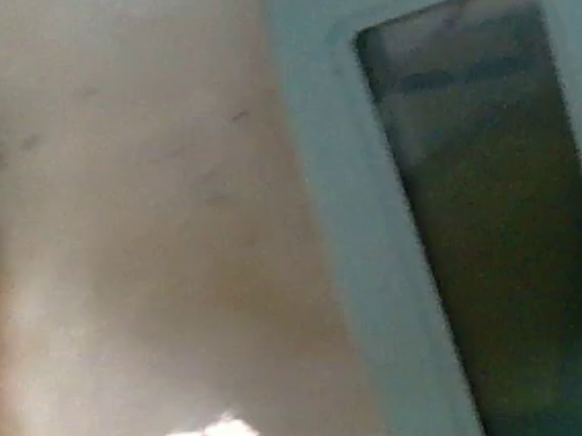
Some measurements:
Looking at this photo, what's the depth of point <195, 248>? 0.100 m
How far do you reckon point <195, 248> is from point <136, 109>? 0.018 m
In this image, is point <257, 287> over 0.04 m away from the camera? yes
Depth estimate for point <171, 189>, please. 0.099 m
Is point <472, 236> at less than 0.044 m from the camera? no
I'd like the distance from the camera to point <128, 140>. 0.098 m
